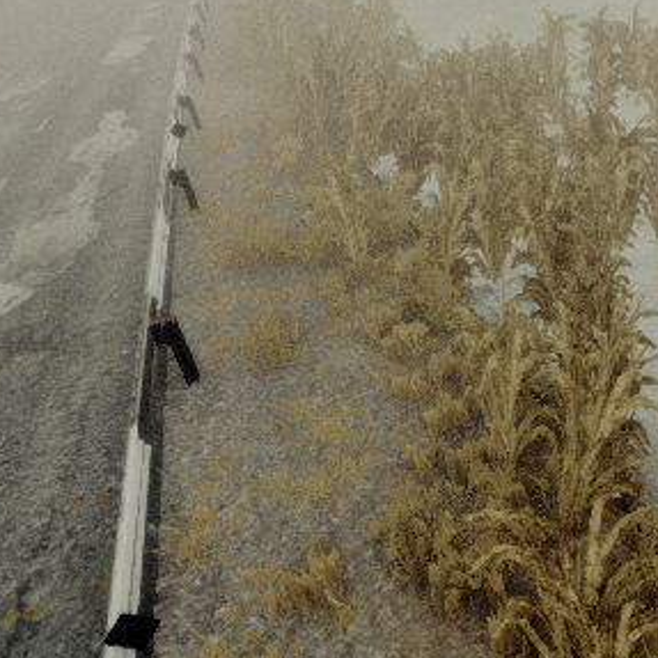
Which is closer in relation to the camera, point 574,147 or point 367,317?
point 367,317

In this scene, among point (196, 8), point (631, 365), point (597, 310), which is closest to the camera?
point (631, 365)

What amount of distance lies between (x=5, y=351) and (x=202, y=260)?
2.82m

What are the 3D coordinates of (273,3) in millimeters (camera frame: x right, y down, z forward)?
(-1664, -9763, 20812)

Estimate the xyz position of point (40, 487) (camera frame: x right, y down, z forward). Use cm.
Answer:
(-274, 142, 783)

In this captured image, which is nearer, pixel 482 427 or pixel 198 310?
pixel 482 427

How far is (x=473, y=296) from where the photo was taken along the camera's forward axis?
9149 mm

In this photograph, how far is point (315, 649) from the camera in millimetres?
5794

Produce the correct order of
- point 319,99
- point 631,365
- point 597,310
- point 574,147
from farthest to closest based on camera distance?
point 319,99 → point 574,147 → point 597,310 → point 631,365

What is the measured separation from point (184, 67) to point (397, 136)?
382 inches

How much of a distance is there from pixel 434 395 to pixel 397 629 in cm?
240

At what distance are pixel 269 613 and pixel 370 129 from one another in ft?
29.1

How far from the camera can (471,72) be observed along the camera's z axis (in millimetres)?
11675

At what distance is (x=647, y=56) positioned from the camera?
1053 cm

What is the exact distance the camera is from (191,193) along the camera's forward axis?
505 inches

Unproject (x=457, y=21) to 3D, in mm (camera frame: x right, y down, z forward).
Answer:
(4201, -10092, 22405)

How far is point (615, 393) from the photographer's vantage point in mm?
5267

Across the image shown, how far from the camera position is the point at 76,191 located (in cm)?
1496

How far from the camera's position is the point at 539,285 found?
7.64m

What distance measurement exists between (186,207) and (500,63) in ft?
21.2

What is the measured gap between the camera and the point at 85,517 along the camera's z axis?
7339mm

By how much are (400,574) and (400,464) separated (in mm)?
1105

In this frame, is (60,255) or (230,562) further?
(60,255)
